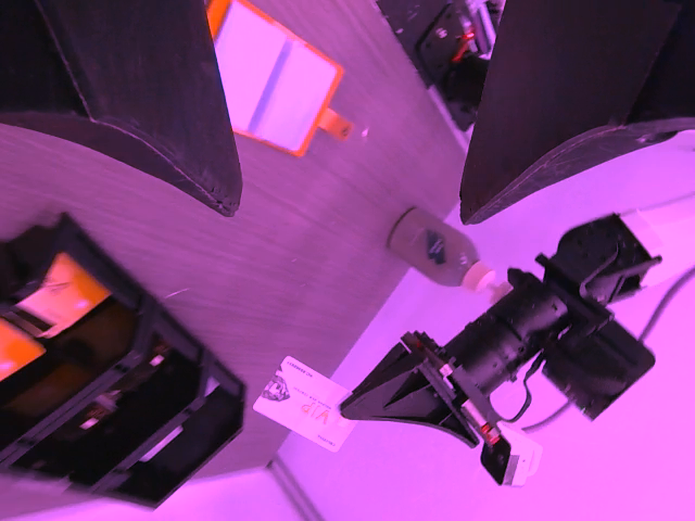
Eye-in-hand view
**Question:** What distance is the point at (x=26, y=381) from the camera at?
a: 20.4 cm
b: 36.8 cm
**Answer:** b: 36.8 cm

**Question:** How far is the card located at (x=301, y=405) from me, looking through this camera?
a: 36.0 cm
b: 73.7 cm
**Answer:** a: 36.0 cm

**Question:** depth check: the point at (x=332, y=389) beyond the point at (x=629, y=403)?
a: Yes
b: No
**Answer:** b: No

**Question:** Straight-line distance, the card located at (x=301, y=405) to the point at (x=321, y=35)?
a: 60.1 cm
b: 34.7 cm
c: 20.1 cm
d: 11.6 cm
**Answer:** b: 34.7 cm

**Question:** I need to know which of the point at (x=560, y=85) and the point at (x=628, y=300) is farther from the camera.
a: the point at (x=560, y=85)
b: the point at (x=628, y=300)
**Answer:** b: the point at (x=628, y=300)

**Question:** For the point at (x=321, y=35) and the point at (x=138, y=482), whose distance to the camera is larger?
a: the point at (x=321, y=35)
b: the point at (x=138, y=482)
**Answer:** b: the point at (x=138, y=482)

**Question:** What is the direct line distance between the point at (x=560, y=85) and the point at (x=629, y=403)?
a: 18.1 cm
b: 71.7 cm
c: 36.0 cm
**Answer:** b: 71.7 cm

